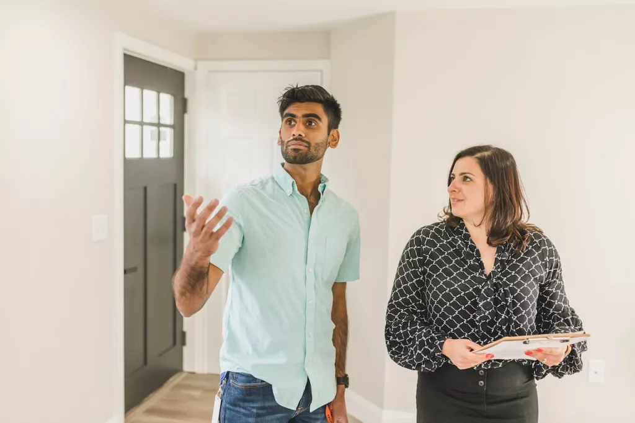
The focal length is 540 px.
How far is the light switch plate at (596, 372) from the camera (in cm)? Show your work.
Edge pixels: (596, 359), (596, 383)
Actual size ≈ 12.3 cm
Size in the image = 383 - 359 = 24 px
Depth = focal length * actual size / size in the image = 540 * 12.3 / 24 = 276.8 cm
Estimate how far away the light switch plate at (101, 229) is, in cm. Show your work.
Edge pixels: (100, 214), (100, 241)
Actual size ≈ 12.8 cm
Size in the image = 241 - 214 = 27 px
Depth = focal length * actual size / size in the image = 540 * 12.8 / 27 = 256.0 cm
